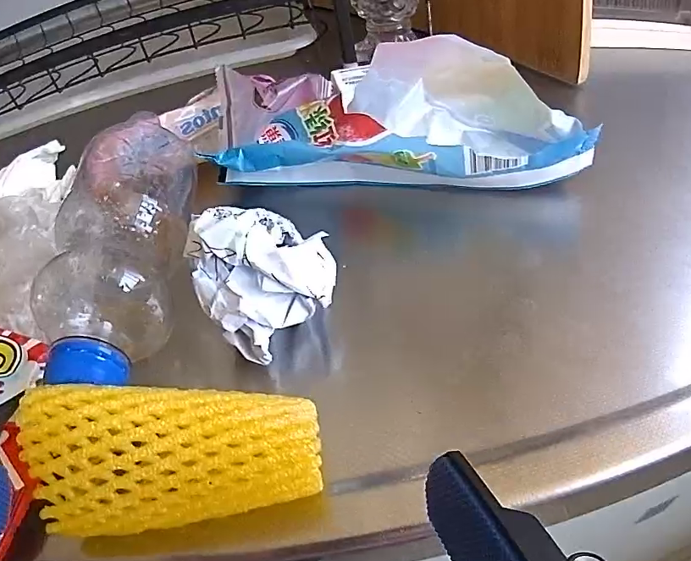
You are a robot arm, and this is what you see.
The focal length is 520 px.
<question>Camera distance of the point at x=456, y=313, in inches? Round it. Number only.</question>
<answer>8</answer>
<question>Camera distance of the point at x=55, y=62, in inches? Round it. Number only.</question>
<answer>12</answer>
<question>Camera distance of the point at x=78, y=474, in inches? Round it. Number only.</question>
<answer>5</answer>
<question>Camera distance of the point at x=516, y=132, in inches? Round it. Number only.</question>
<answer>9</answer>
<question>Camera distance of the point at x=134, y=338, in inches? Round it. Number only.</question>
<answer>7</answer>
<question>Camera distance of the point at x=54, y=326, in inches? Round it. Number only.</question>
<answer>6</answer>
